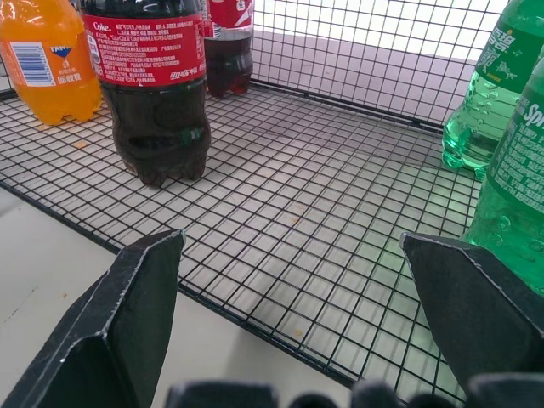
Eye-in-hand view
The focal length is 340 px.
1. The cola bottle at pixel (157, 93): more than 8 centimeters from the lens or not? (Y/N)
Y
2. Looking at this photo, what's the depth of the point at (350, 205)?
22.8 centimeters
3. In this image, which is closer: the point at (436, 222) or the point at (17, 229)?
the point at (17, 229)
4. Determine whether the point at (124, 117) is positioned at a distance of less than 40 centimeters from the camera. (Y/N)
Y
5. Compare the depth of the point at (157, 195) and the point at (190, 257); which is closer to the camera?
the point at (190, 257)
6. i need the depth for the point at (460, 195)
24.4 centimeters
